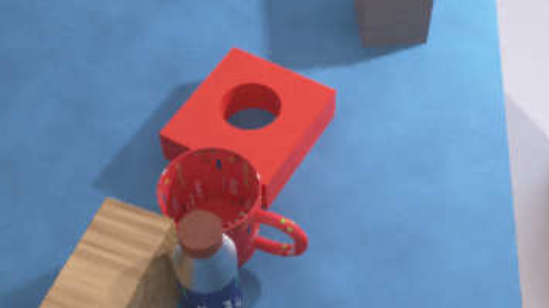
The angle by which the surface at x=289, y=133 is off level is 1°.
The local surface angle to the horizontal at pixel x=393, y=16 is 90°.
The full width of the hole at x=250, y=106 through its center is 5 cm.
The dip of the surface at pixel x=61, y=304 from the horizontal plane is 0°.
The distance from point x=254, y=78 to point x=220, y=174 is 11 cm.
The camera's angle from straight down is 37°.
